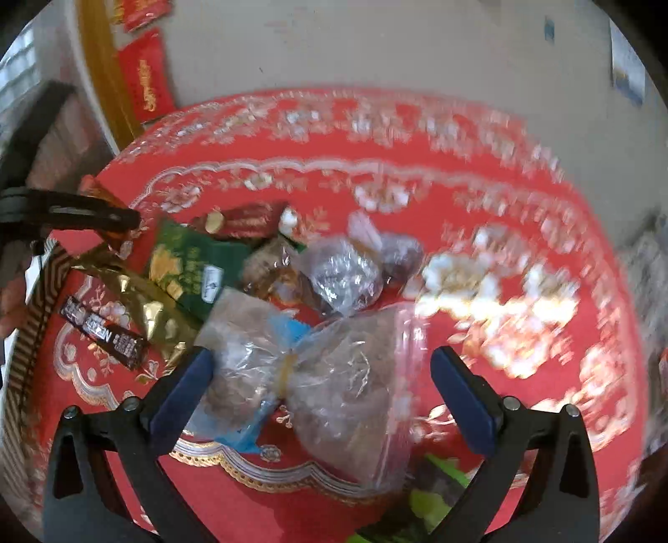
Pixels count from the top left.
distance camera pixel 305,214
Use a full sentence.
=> Pixel 305,214 lies at roughly 20.6 cm from the camera.
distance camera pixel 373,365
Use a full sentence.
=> Pixel 373,365 lies at roughly 9.6 cm from the camera.
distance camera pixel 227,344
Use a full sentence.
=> Pixel 227,344 lies at roughly 10.2 cm from the camera.
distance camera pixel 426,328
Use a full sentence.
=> Pixel 426,328 lies at roughly 14.5 cm from the camera.
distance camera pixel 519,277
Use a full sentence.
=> Pixel 519,277 lies at roughly 15.8 cm from the camera.
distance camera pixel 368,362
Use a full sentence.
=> Pixel 368,362 lies at roughly 9.5 cm from the camera.
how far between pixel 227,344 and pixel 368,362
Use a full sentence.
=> A straight line from pixel 227,344 to pixel 368,362 would be 5.9 cm long.
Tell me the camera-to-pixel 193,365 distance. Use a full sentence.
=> Relative to the camera, pixel 193,365 sits at a depth of 8.5 cm.
